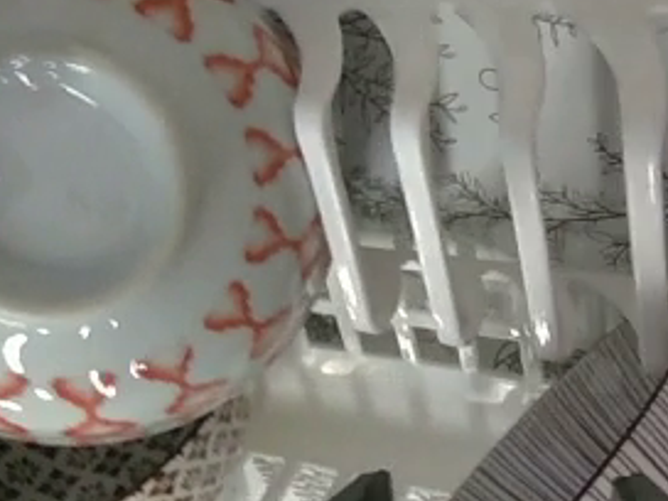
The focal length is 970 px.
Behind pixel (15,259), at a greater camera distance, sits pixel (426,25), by 5.9 cm.
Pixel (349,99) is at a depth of 26.0 cm.
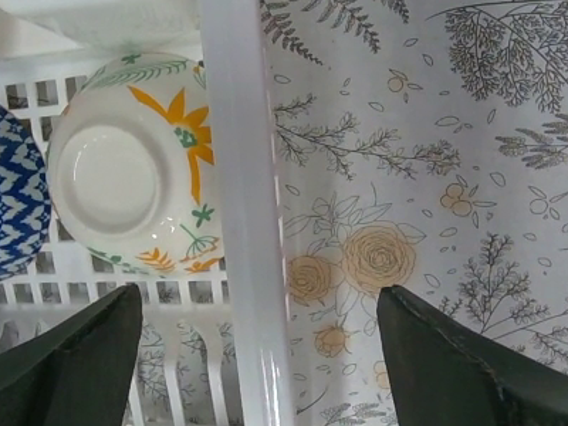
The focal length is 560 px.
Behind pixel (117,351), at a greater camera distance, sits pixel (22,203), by 18.3 cm.
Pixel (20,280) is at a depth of 34.4 cm.
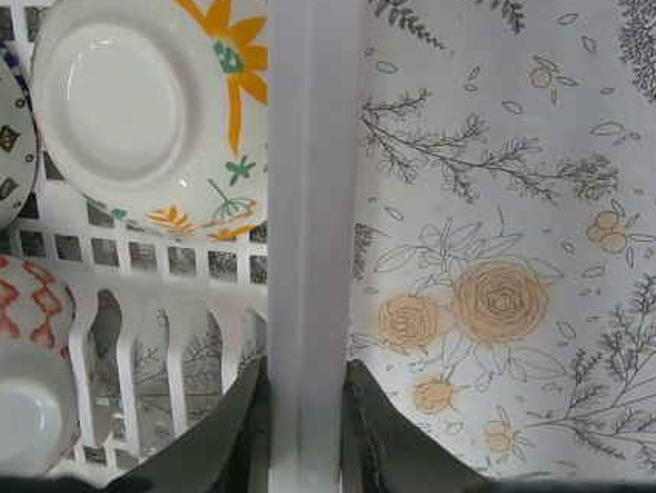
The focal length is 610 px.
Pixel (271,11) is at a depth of 10.7 cm.
